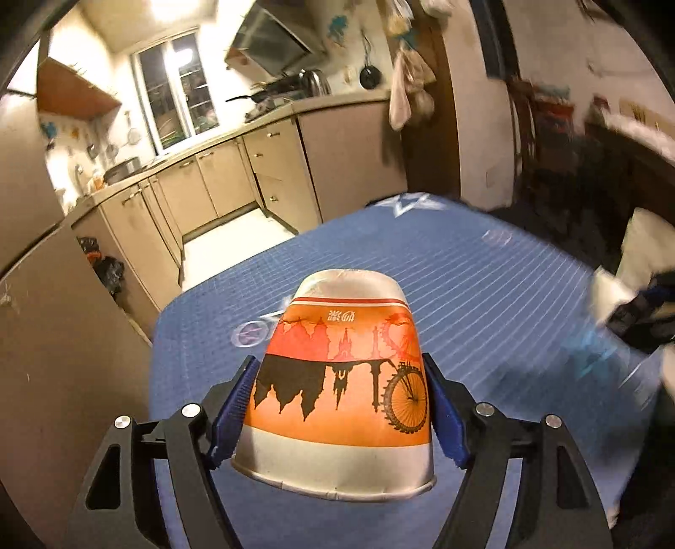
Query: depth of pixel 254,92
Result: 132.7 cm
Query: i need the depth for pixel 267,300
Result: 33.2 cm
Query: Could you figure out which of pixel 455,78 and pixel 487,356 is farther away?
Result: pixel 455,78
